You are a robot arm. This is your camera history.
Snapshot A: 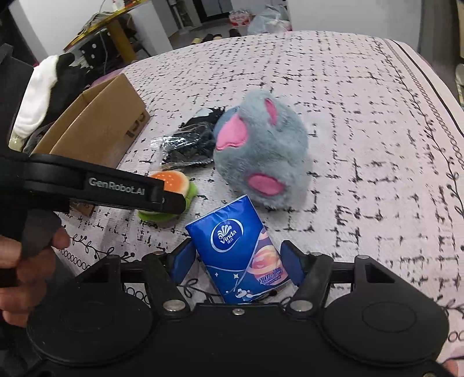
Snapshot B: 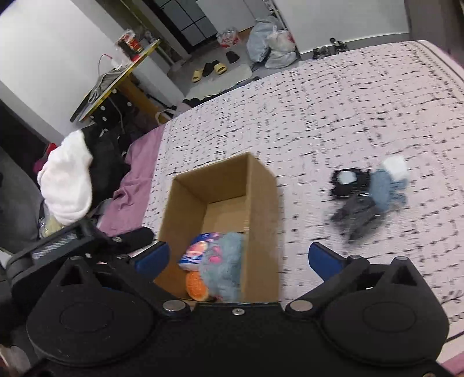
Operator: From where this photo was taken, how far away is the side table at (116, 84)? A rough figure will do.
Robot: 67 cm
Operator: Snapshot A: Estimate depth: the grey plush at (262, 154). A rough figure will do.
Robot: 15 cm
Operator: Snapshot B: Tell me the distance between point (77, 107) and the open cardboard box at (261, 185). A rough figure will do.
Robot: 168 cm
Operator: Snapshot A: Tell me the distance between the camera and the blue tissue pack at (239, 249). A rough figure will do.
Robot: 13 cm
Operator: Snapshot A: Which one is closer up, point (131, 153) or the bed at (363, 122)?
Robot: the bed at (363, 122)
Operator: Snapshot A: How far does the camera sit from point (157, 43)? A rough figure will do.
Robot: 148 cm
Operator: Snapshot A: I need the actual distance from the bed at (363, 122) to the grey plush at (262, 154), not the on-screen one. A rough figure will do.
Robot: 17 cm
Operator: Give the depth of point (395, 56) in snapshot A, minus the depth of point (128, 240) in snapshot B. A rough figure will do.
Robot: 15 cm
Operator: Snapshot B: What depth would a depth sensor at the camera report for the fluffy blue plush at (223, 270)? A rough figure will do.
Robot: 24 cm
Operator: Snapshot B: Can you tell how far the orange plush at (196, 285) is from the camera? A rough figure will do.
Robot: 30 cm
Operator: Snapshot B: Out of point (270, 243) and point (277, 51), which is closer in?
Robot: point (270, 243)
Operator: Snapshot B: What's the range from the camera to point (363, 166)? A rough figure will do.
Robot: 30 cm
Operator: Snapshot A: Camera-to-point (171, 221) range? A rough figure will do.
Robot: 20 cm
